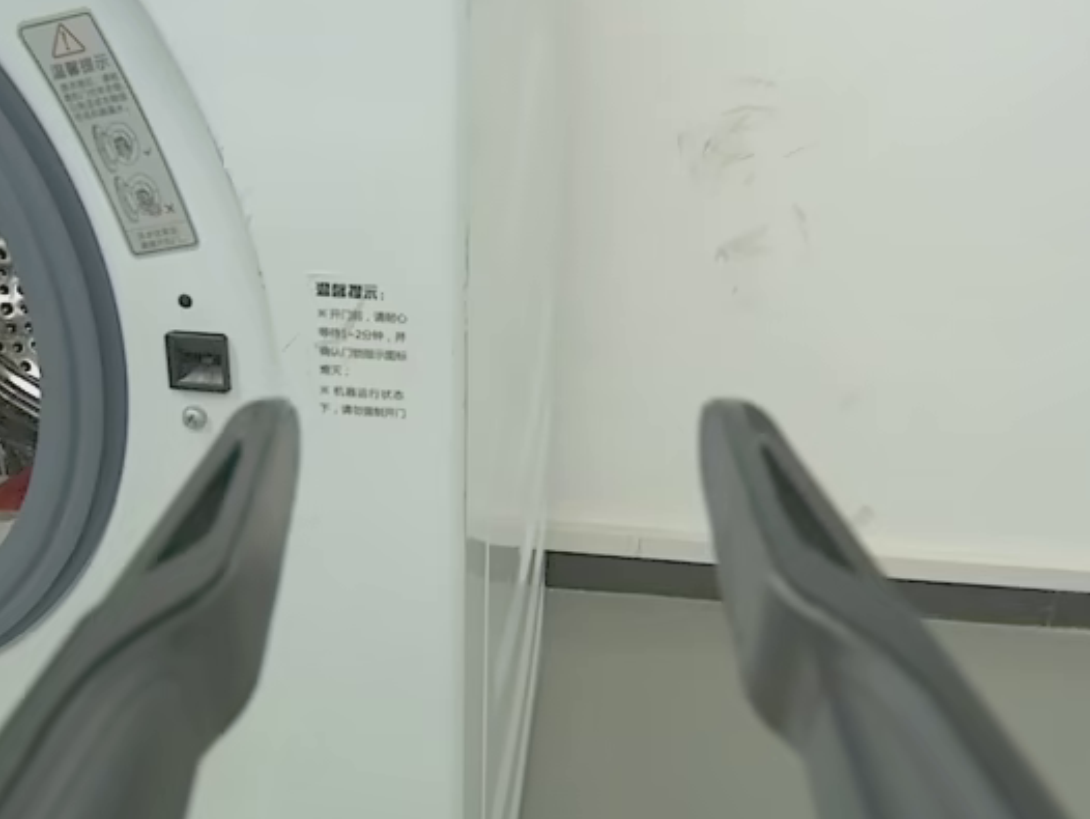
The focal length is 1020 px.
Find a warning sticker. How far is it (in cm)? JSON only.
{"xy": [69, 48], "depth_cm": 33.2}
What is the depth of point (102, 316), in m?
0.371
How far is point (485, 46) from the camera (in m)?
0.326
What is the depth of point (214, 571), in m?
0.087
